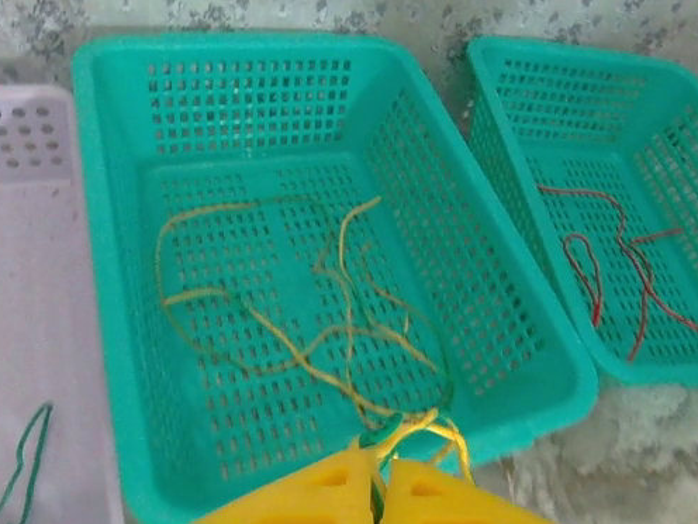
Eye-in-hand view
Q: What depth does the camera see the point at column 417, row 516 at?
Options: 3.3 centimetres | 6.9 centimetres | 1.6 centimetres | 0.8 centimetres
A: 6.9 centimetres
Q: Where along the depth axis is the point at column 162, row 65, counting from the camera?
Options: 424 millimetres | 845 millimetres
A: 424 millimetres
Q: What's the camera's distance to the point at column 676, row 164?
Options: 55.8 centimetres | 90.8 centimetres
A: 55.8 centimetres
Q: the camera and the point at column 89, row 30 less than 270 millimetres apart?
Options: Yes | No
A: No
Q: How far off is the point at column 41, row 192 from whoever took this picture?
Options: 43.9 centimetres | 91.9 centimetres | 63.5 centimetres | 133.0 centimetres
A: 43.9 centimetres
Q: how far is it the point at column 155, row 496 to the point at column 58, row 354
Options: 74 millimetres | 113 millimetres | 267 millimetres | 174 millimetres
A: 174 millimetres
